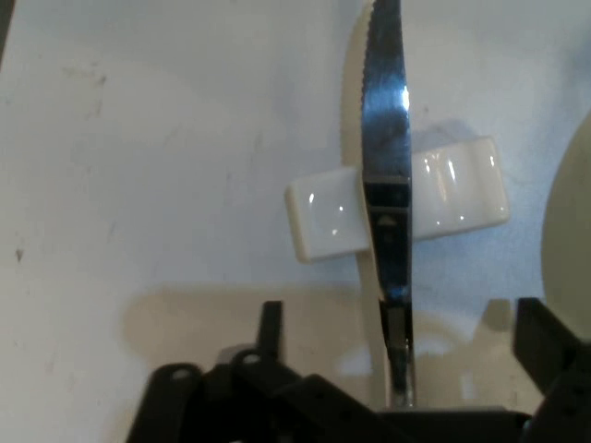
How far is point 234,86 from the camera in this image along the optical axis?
0.738ft

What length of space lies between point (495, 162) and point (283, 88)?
8.6 centimetres

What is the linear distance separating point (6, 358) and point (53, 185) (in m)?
0.07

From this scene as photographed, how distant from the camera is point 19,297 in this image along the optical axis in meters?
0.23

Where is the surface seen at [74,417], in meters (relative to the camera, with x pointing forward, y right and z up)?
(0.219, -0.086, -0.077)

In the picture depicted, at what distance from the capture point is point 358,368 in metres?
0.21

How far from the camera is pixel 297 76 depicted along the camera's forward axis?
223mm

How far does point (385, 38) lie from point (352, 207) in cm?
6.0

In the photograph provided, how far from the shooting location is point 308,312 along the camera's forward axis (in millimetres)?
215

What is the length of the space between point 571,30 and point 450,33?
0.147 ft

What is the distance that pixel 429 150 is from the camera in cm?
19.8

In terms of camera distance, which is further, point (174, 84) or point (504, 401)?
point (174, 84)

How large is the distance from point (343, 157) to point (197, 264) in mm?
71

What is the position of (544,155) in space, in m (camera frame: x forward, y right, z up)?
(0.211, 0.093, 0.025)

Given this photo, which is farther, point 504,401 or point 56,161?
point 56,161

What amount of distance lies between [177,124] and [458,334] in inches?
5.36

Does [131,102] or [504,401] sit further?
[131,102]

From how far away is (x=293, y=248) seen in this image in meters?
0.22

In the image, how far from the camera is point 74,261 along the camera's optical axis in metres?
0.22

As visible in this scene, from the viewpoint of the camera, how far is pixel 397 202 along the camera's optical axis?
192mm

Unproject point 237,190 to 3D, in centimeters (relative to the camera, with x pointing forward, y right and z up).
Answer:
(22.1, -2.3, 1.2)
